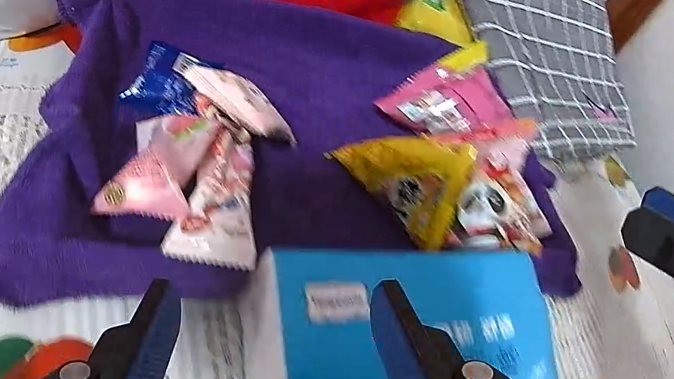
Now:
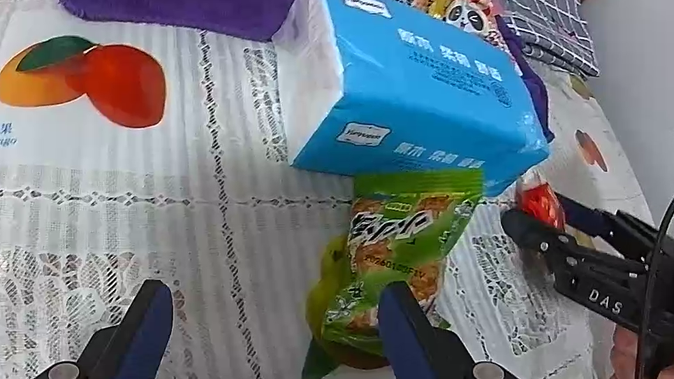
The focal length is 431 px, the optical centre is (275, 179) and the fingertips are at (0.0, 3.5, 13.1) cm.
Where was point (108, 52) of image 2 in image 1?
[52, 351]
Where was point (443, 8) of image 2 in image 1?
[456, 195]
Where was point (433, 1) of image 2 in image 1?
[443, 190]
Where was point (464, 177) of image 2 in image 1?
out of view
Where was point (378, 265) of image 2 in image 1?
out of view
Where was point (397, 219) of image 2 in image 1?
out of view
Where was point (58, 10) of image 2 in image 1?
out of view
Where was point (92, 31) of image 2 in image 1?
[30, 321]
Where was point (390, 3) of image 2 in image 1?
[371, 271]
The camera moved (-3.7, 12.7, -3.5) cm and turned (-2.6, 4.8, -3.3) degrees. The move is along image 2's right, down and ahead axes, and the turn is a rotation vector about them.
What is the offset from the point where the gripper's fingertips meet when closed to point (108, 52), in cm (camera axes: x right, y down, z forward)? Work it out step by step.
Match in image 1: (52, 351)
Lens distortion: too large to triangulate
Depth by eye ~ 19.5 cm
Right of the camera ~ -8.3 cm
Down from the camera ~ -6.3 cm
From the fingertips = (right, down, depth) - fingertips = (-8.3, -6.3, 19.5) - (0.0, 3.5, 13.1) = (-8.3, -9.8, 6.4) cm
Between the fingers? no
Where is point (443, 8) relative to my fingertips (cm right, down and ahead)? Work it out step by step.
Match in image 1: (456, 195)
Lens distortion: too large to triangulate
Depth by eye ~ 27.4 cm
Right of the camera ~ 12.1 cm
Down from the camera ~ -12.3 cm
From the fingertips = (right, down, depth) - fingertips = (12.1, -12.3, 27.4) - (0.0, 3.5, 13.1) = (12.1, -15.8, 14.3) cm
Between the fingers? no
